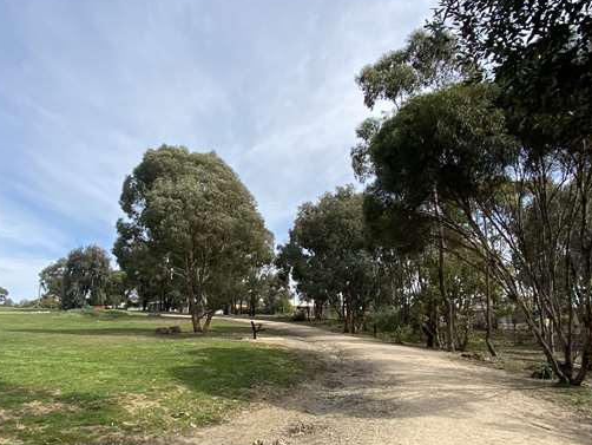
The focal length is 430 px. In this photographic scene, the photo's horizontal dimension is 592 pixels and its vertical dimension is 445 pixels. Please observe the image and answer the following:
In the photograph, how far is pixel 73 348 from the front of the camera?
15.4m

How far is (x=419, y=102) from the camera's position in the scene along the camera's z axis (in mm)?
13164

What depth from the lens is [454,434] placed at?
6329 millimetres

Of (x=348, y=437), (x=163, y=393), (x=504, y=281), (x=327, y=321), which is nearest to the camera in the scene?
(x=348, y=437)

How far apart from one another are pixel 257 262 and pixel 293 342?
809 cm

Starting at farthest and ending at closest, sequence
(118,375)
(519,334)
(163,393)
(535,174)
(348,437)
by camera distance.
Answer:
(519,334)
(535,174)
(118,375)
(163,393)
(348,437)

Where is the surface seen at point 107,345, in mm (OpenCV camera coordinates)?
(-8116, 5314, 17591)

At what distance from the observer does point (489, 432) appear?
21.4 feet

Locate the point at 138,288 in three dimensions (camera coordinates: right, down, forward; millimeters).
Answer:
(-27921, 11873, 73459)

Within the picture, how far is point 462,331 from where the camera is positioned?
25.6m

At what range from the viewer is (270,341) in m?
22.0

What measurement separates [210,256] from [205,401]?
60.3 feet

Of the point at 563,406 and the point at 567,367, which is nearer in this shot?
the point at 563,406

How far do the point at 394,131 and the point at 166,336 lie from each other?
55.7 ft

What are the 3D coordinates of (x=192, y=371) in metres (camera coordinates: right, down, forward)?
(-2.85, 4.10, 11.30)

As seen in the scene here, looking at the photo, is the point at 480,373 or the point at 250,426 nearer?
the point at 250,426

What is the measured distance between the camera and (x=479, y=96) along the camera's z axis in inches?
471

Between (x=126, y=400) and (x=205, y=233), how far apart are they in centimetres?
1718

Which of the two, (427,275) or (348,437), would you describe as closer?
(348,437)

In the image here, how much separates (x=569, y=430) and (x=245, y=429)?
17.3 ft

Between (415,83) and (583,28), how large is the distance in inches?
572

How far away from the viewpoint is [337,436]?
21.3ft

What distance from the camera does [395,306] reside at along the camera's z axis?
30552mm
